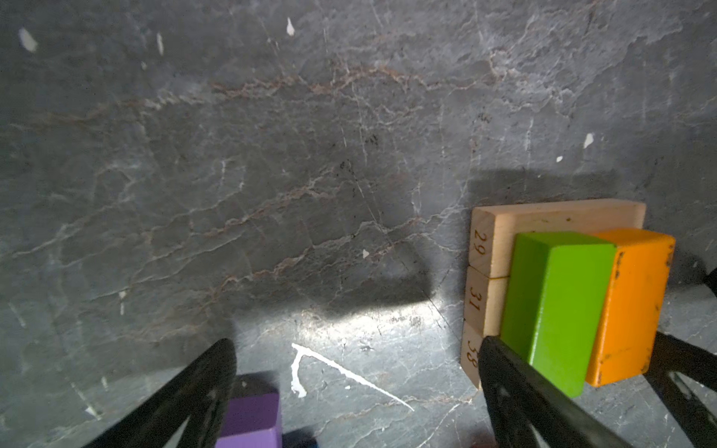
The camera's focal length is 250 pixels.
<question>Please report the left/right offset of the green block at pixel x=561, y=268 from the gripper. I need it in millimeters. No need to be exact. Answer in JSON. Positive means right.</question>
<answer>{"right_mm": 71}</answer>
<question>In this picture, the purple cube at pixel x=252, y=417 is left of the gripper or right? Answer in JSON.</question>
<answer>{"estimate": "left"}</answer>
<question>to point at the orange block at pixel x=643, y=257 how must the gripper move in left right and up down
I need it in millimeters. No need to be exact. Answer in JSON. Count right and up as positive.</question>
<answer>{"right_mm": 108, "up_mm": 31}</answer>
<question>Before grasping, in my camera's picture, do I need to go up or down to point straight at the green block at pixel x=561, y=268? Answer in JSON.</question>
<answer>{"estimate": "up"}</answer>
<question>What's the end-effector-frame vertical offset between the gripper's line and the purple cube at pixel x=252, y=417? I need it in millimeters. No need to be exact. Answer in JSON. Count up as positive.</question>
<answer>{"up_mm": -21}</answer>
